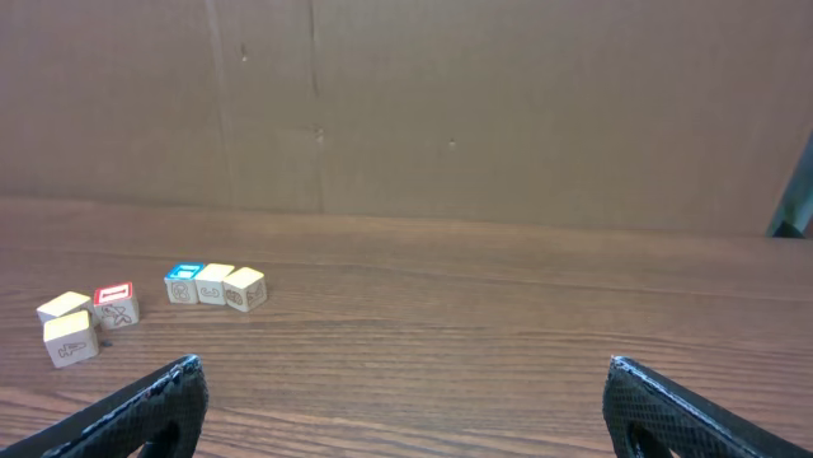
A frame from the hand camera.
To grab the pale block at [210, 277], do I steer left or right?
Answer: left
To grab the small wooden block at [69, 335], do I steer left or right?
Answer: left
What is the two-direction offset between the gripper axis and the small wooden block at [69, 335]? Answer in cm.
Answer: left by 27.7 cm; down by 15.0 cm
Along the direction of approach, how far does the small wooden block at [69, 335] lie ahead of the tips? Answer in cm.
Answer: approx. 19.6 cm
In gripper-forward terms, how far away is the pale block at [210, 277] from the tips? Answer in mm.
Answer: approx. 284 mm
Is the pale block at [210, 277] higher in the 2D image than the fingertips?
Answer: yes
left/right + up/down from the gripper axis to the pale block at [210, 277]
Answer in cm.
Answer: left by 19.7 cm; down by 14.9 cm
